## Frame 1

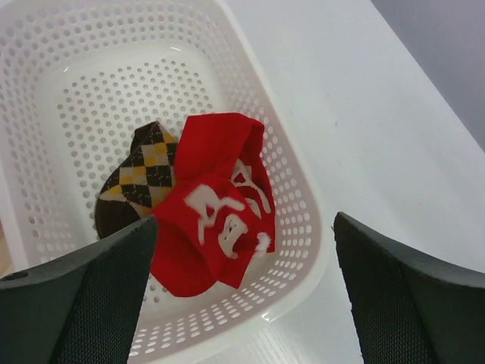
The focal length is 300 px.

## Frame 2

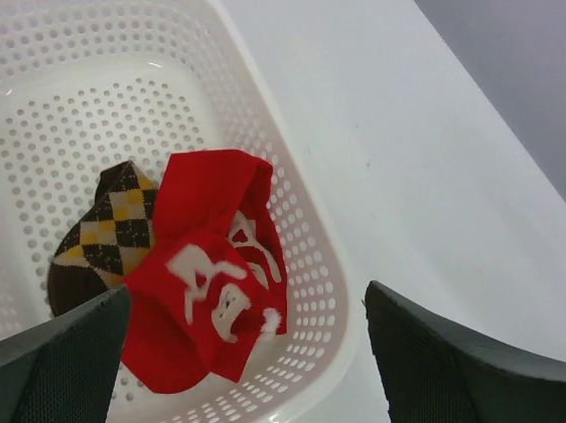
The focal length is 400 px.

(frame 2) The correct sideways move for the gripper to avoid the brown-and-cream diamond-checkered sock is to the right.
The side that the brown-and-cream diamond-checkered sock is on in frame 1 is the left.
